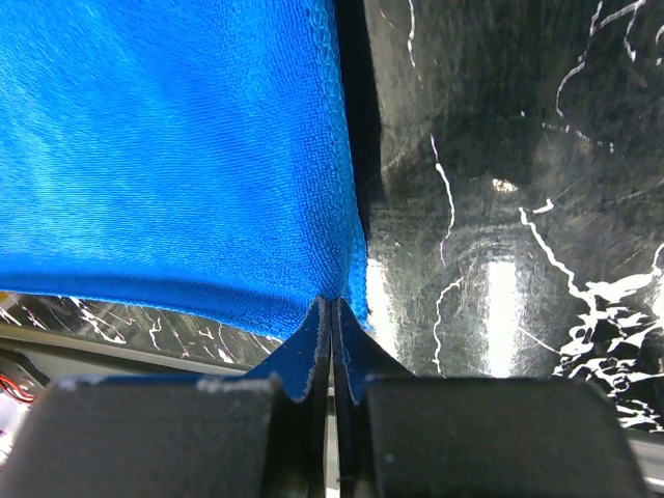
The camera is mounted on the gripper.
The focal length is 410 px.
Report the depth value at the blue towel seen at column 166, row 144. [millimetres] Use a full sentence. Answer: The camera sees the blue towel seen at column 166, row 144 at a depth of 165 mm.
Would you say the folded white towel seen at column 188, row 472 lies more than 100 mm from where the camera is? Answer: No folded white towel in view, so I can't say.
